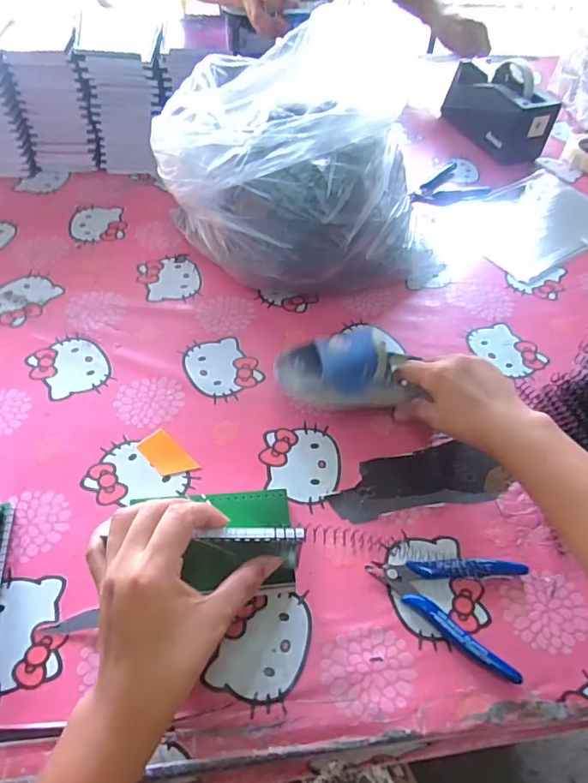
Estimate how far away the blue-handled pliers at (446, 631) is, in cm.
39.2
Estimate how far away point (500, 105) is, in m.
0.805
